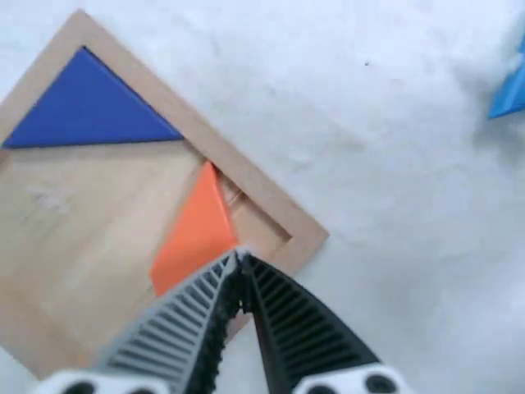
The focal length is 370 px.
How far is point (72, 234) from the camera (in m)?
0.15
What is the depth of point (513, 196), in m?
0.14
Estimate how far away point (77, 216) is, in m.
0.15
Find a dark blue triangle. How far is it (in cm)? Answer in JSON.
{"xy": [91, 107], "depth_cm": 13.9}
